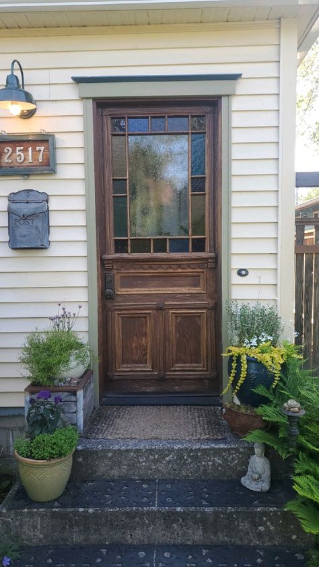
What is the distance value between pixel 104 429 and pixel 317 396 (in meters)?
1.53

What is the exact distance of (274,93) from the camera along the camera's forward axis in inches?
126

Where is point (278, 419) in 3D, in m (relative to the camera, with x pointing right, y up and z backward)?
(0.75, -0.85, -2.52)

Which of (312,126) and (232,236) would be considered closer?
(232,236)

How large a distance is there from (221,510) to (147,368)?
4.50ft

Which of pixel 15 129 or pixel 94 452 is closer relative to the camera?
pixel 94 452

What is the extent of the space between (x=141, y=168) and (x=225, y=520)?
2.68 m

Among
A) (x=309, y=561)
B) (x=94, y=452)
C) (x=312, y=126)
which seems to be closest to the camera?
(x=309, y=561)

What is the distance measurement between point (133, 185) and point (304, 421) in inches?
88.8

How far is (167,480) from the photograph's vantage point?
2.70 metres

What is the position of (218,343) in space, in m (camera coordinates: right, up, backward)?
(0.51, -0.52, -3.43)

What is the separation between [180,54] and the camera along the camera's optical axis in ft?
10.5

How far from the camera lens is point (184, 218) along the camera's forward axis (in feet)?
11.3

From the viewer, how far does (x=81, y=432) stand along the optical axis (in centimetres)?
289

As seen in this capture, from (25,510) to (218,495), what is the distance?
119 cm

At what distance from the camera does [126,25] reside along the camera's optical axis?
123 inches

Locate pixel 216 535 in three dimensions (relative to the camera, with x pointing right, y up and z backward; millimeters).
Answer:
(339, -1499, -2385)

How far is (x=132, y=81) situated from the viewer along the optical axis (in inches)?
126

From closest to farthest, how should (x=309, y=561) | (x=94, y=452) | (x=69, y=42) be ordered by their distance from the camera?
(x=309, y=561), (x=94, y=452), (x=69, y=42)

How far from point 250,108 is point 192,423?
2.53 meters

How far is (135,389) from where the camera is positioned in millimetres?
3533

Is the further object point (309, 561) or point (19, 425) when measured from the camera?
point (19, 425)

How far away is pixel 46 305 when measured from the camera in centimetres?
338
